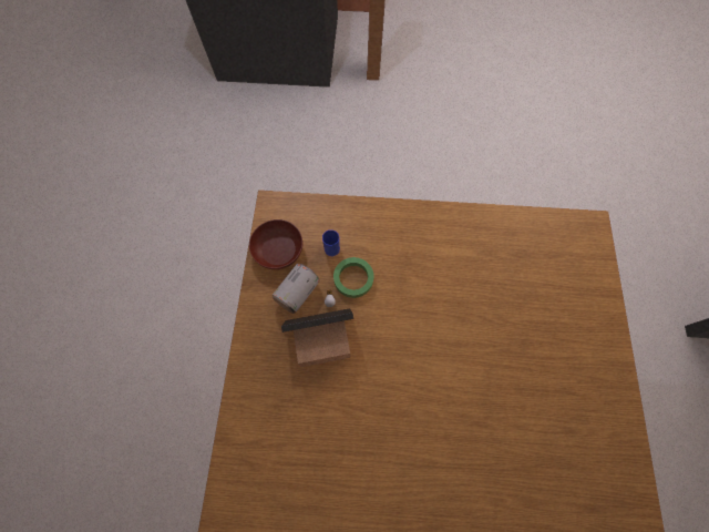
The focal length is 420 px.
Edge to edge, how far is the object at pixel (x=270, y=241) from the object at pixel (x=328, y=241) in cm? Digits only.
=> 5.4
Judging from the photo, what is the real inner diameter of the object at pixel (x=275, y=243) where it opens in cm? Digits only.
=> 13.8
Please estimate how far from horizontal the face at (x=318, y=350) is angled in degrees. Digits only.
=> 0
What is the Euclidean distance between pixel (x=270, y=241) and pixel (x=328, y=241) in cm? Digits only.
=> 16.1
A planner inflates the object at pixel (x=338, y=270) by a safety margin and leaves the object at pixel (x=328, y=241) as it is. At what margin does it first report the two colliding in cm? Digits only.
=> 3.0
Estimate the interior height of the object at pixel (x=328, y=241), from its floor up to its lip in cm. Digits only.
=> 6.7
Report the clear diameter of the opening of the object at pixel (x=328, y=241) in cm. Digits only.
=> 4.2
